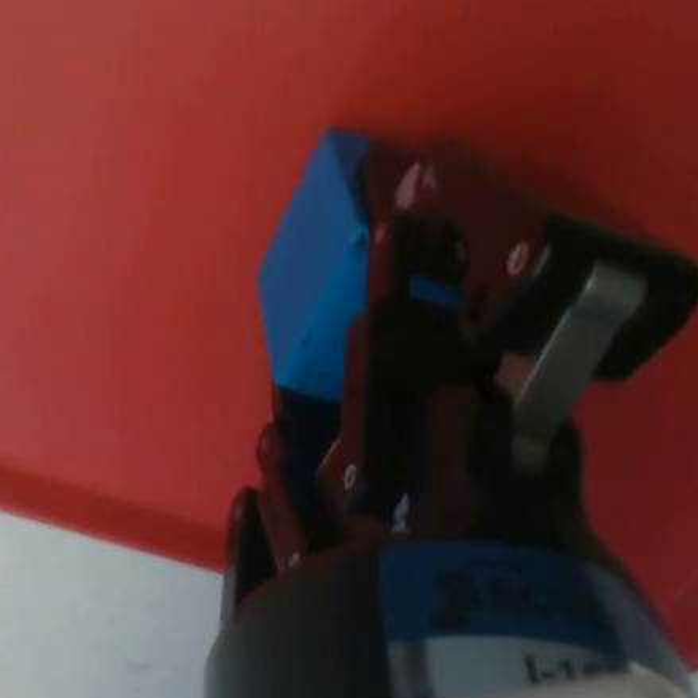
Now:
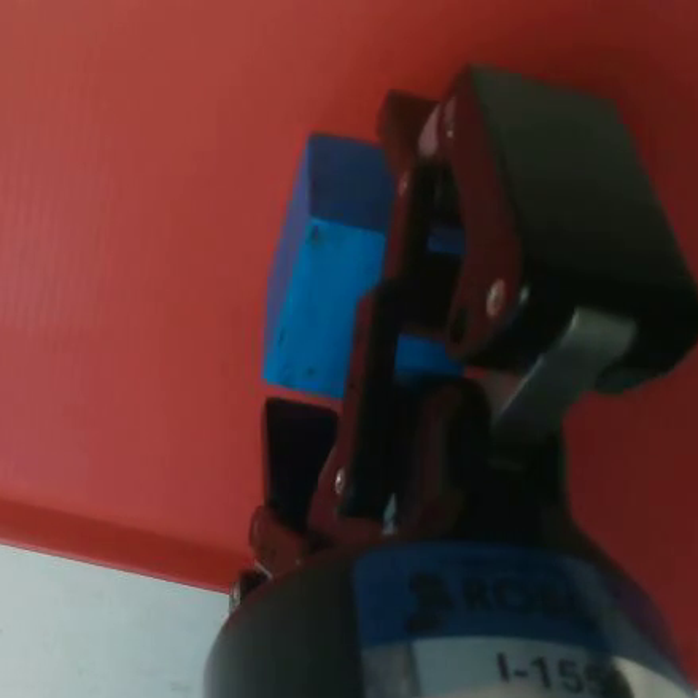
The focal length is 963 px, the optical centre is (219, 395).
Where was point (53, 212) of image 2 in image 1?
[62, 163]
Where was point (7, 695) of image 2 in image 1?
out of view
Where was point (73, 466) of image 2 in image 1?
[54, 428]
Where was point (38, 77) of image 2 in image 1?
[63, 24]
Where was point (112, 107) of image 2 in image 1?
[132, 61]
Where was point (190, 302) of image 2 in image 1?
[188, 265]
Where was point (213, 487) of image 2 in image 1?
[192, 455]
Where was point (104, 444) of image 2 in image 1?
[87, 406]
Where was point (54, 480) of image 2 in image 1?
[33, 442]
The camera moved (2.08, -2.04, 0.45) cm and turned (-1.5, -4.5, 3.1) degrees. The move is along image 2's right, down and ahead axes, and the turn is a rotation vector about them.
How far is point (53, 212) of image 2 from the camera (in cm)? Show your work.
Same point in image 1: (62, 163)
Lens distortion: small
With the camera's turn undone = (62, 163) rotated by (1.5, 4.5, -3.1) degrees = (125, 145)
Shift in x = 125 - 53 = 72 px
Pixels from centre = 125 - 219 = -94 px
Depth = (focal length * move right - pixels from centre * move ahead) / shift = (963 * 2.08 - (-94) * 0.45) / 72 = (2003.04 - (-42.3)) / 72 = 2045.34 / 72 = 28.4 cm
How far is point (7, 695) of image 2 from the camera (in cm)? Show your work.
Same point in image 1: out of view, so can't triangulate
Estimated depth: about 43.5 cm
